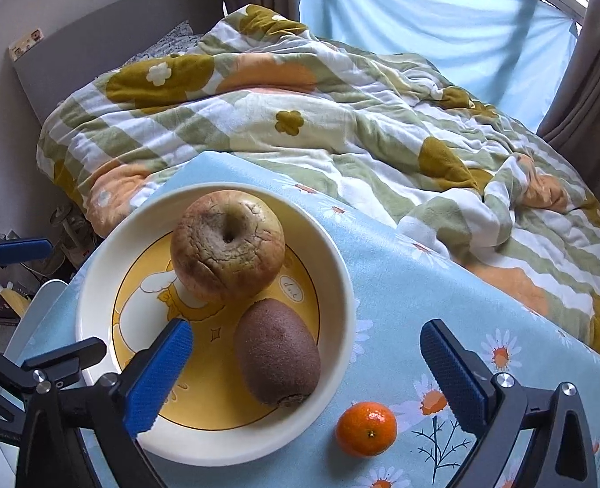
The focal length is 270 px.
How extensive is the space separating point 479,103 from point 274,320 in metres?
1.085

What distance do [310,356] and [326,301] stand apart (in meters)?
0.046

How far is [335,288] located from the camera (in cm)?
17.0

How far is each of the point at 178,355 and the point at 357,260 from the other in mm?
156

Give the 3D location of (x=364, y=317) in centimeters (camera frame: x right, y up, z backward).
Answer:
(4.7, -5.4, -18.9)

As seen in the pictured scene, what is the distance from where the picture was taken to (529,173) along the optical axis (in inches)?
19.56

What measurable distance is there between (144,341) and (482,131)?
916mm

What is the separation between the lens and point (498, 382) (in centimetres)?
5.9

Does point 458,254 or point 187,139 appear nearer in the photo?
point 458,254

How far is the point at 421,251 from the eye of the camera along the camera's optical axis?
22.8cm

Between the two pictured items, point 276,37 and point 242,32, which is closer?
point 276,37

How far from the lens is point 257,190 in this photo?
7.98 inches

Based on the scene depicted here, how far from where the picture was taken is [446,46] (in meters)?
0.848

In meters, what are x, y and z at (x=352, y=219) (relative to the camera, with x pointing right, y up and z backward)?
(0.047, 0.022, -0.240)

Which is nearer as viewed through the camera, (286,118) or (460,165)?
(460,165)

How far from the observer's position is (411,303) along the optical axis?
0.194m

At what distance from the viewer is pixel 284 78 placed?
630mm

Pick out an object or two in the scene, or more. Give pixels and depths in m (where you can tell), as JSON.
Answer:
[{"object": "small mandarin", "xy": [365, 428], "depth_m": 0.122}, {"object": "brown kiwi", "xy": [278, 358], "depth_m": 0.133}, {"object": "wrinkled brown apple", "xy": [227, 246], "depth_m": 0.147}, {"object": "tablecloth", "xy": [413, 292], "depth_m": 0.199}, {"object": "light blue curtain", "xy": [413, 20]}]
